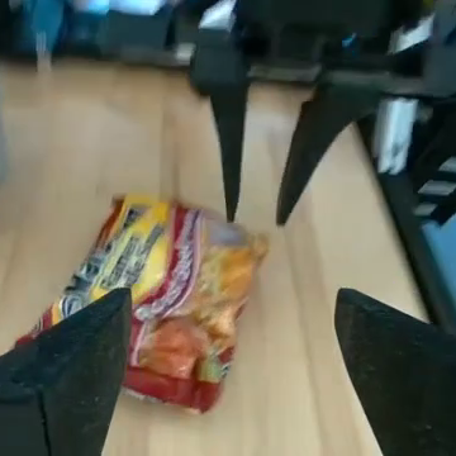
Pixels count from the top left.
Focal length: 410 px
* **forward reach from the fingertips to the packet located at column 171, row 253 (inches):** 4.8
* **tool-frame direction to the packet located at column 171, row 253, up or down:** down
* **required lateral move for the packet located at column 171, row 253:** left
